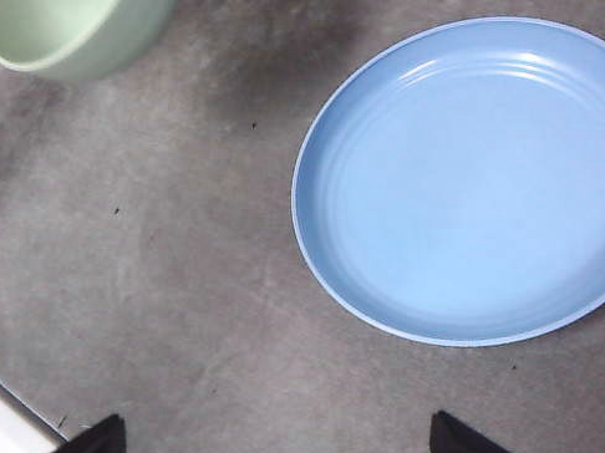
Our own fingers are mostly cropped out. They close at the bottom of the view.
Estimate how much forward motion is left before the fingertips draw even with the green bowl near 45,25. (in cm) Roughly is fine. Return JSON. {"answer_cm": 27}
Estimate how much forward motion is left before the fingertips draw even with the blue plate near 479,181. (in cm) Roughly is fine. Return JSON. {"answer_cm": 23}
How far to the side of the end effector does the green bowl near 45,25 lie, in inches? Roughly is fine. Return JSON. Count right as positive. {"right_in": -5}
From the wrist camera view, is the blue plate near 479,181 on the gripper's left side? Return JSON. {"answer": false}
